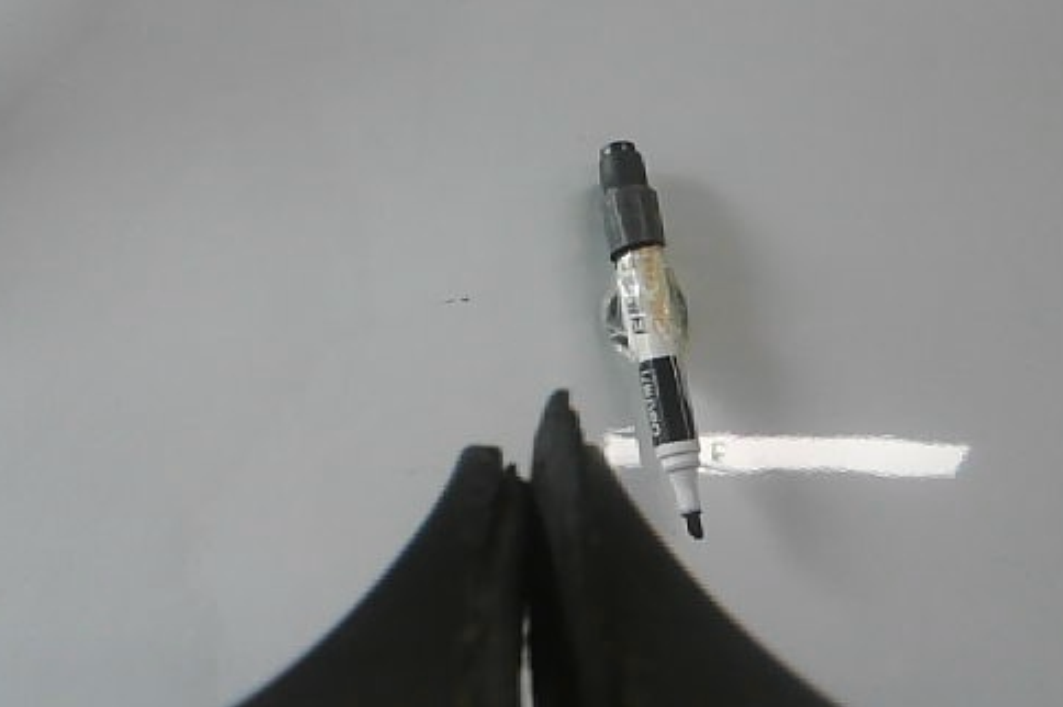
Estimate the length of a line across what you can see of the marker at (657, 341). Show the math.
Physical span ≈ 13.6 cm
Edges: (620, 141), (694, 536)
Apparent span = sqrt((694 - 620)^2 + (536 - 141)^2) = 402 px
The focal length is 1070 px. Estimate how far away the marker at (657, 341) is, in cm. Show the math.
Distance = focal length * physical span / apparent span = 1070 * 13.6 / 402 = 36.2 cm
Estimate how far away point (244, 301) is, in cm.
38.3
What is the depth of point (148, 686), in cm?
35.3
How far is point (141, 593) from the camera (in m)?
0.36
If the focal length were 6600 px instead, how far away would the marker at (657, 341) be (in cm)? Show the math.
Distance = focal length * physical span / apparent span = 6600 * 13.6 / 402 = 223.3 cm
